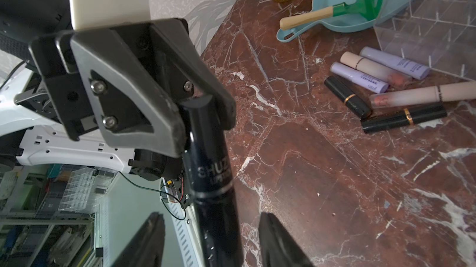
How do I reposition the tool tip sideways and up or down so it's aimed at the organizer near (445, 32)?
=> 30.2 centimeters to the right; 5.3 centimeters up
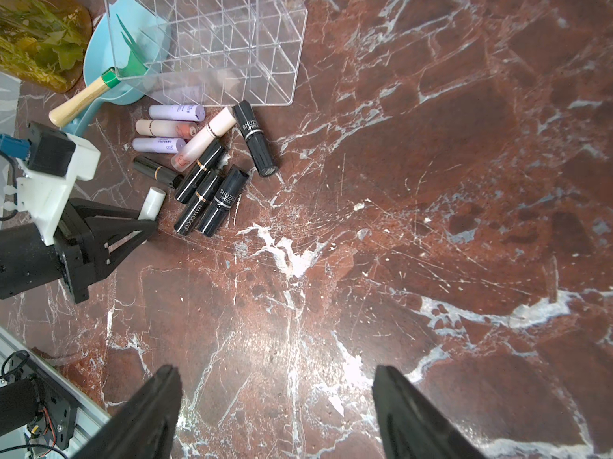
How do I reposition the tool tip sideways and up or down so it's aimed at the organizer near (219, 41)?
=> 6.6 centimeters to the left; 12.7 centimeters up
